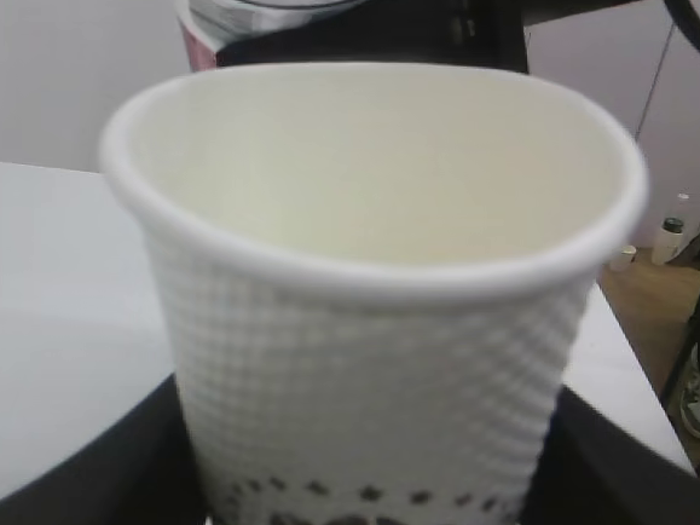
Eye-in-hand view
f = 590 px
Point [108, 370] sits 36.3 centimetres from the camera.
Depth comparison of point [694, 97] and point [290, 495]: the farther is point [694, 97].
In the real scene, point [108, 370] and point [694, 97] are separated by 168.1 centimetres, point to point.
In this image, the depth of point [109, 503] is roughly 6.9 centimetres.
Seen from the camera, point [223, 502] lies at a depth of 8.8 centimetres.
